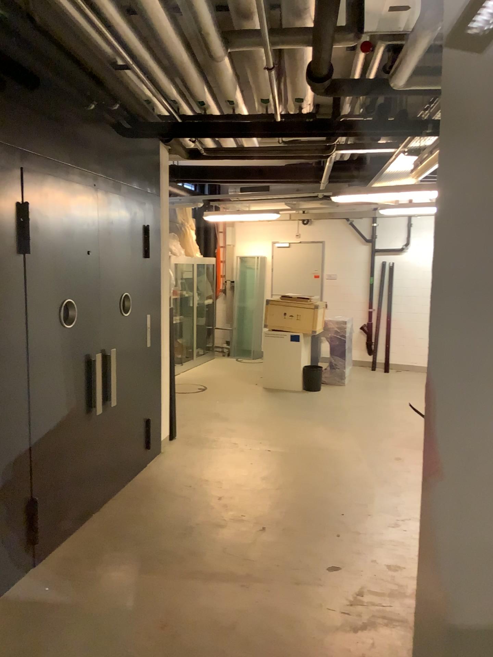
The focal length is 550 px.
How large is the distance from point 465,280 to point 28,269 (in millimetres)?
2191

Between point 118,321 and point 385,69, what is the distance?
2.93 metres

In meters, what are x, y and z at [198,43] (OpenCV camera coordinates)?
(-0.25, -1.44, 2.83)

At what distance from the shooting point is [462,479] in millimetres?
746

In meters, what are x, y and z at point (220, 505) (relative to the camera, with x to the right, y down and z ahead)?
(-0.19, 1.42, 4.22)

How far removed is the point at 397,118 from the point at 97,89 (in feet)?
4.20

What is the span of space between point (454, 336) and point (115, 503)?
3.93 meters

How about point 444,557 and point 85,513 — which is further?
point 85,513

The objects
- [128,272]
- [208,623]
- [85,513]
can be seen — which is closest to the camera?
[208,623]

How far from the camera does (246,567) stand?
11.1 ft

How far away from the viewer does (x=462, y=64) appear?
2.54 feet

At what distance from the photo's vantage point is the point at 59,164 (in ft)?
7.79

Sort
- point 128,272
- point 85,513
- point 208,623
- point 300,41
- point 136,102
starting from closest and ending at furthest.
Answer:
point 208,623 → point 136,102 → point 300,41 → point 85,513 → point 128,272

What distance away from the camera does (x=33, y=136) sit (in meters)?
2.37

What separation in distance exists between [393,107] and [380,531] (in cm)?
289

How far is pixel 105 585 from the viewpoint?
317 cm

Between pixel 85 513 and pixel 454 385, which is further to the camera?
pixel 85 513

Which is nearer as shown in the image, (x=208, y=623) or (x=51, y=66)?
(x=208, y=623)

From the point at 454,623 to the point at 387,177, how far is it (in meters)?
1.82

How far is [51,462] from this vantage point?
3553mm

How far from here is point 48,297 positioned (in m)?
2.67

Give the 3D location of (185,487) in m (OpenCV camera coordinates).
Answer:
(-0.50, 1.38, 4.54)

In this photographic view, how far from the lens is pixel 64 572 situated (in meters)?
3.29
